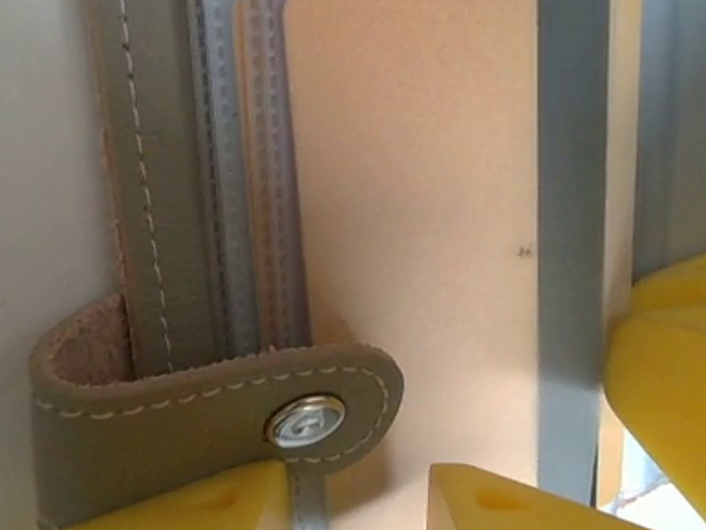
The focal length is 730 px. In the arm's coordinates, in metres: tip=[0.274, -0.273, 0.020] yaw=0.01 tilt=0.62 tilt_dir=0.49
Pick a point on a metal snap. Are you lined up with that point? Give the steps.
Metal snap: pixel (300, 424)
Where the gripper would land if lowered straight down: (356, 494)
Gap right in the picture ≈ -0.011 m
Gap up in the picture ≈ 0.015 m
Picture right, in the arm's axes = (cos(yaw), sin(yaw)) = (cos(0.01), sin(0.01)) = (1.000, 0.010)
Picture up, in the arm's axes = (-sin(yaw), cos(yaw)) = (-0.010, 1.000)
Move = gap right × picture right + gap up × picture up = -0.011 × (1.000, 0.010) + 0.015 × (-0.010, 1.000) = (-0.011, 0.015) m
Goal = tip + move = (0.274, -0.273) + (-0.011, 0.015) = (0.263, -0.258) m
Length of the move = √((-0.011)² + 0.015²) = 0.019 m
Lined up (within 0.02 m)? 0.019 < 0.02, so yes
